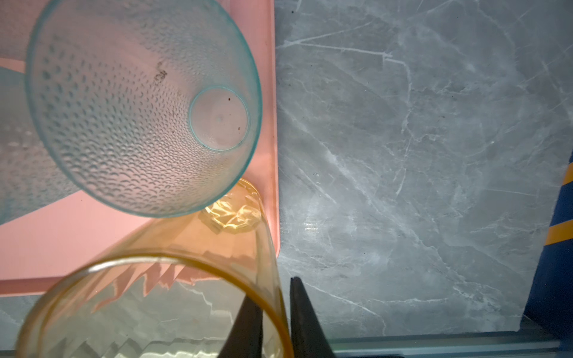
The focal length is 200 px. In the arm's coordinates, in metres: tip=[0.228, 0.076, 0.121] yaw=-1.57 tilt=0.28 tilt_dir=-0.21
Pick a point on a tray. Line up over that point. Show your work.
Tray: at (58, 236)
Where the gripper would land: (281, 289)
Error right in the image: about -0.209 m
Error up in the image: about -0.026 m, after correcting for the viewing angle (in raw pixels, the point is above the landing spot)
Image right, in the arm's axes = (cos(yaw), sin(yaw)) = (cos(-1.57), sin(-1.57)) = (0.001, -1.000)
Image up, in the arm's axes = (-sin(yaw), cos(yaw)) = (1.000, 0.001)
Move = error right * image right + error up * image up = -0.209 * (0.001, -1.000) + (-0.026) * (1.000, 0.001) = (-0.026, 0.209) m
New position = tip + move = (0.228, 0.076) + (-0.026, 0.209) = (0.202, 0.285) m
Distance to move = sqrt((-0.026)^2 + 0.209^2) = 0.211 m
Lined up to begin with (within 0.02 m)? 0.211 >= 0.02, so no
